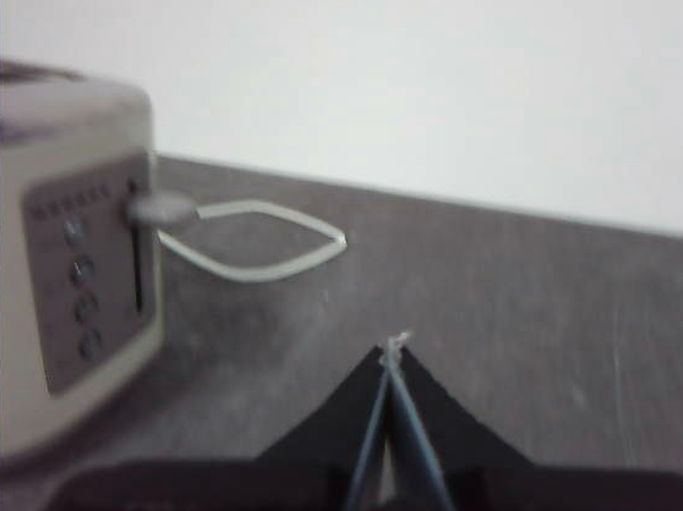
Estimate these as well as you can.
Give the lateral move that would center the gripper on the toaster. Use centimeters. Reply in plain English.
Answer: To be in line with the toaster, the fingertips should slide 15.2 cm left.
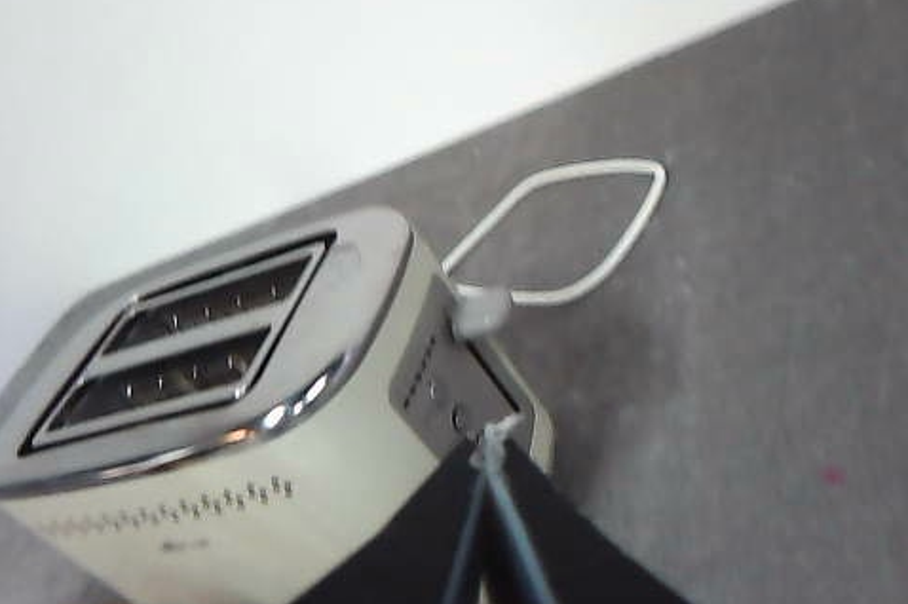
Give the lateral move that would center the gripper on the toaster. Use centimeters. Reply in plain English.
Answer: To be in line with the toaster, the fingertips should slide 11.0 cm left.
